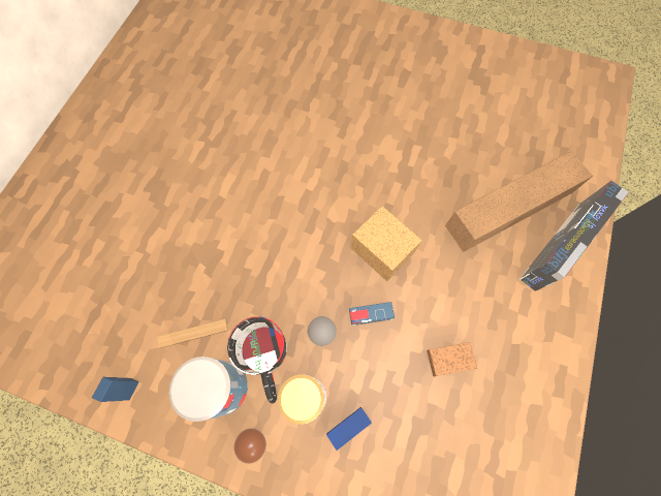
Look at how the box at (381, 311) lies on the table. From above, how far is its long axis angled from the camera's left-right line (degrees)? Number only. 8
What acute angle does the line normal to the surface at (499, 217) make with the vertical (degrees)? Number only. 1
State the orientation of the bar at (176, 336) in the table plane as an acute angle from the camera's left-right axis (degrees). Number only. 15
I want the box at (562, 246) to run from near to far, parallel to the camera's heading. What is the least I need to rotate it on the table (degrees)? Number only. 45
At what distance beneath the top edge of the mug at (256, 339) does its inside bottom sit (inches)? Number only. 2.6
